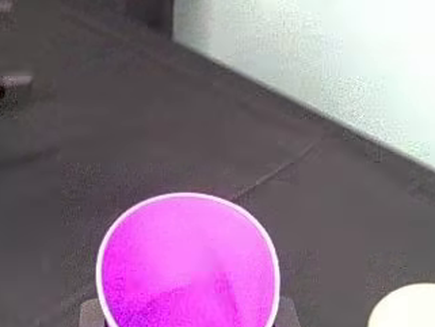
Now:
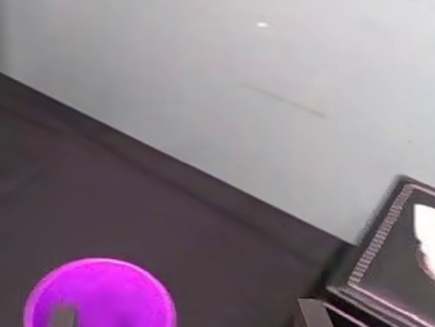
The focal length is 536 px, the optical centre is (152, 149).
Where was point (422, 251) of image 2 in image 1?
out of view
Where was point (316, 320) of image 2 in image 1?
on the gripper
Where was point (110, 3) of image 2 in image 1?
[330, 3]
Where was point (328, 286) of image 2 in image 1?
out of view
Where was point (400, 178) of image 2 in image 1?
out of view
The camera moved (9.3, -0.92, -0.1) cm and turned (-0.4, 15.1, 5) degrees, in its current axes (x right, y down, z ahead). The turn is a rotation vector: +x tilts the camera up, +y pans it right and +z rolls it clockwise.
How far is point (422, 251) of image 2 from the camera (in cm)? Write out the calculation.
Same point in image 1: out of view, so can't triangulate
Depth by eye ~ 29.4 cm
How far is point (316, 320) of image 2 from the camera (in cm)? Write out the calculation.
Same point in image 1: it moves with the camera, so can't triangulate
Depth by eye ~ 16.6 cm
